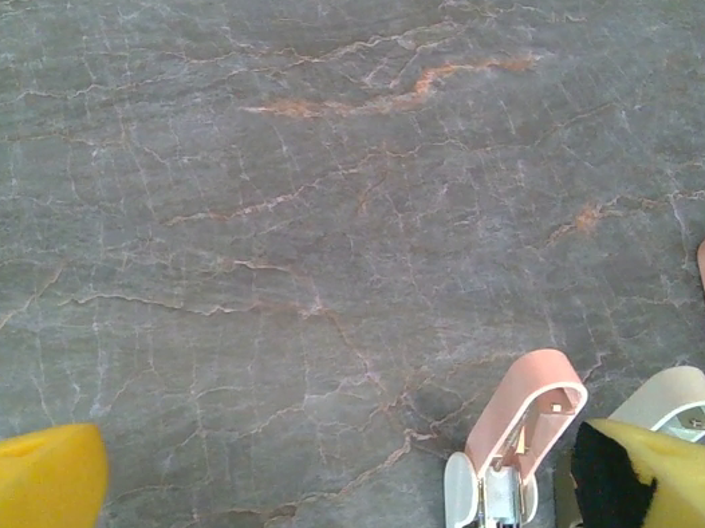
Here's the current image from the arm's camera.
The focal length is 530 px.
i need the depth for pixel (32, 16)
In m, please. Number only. 0.239
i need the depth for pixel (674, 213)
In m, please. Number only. 0.303
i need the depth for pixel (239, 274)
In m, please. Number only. 0.225
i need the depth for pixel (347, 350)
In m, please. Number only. 0.227
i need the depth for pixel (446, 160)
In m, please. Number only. 0.273
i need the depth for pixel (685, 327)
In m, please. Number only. 0.278
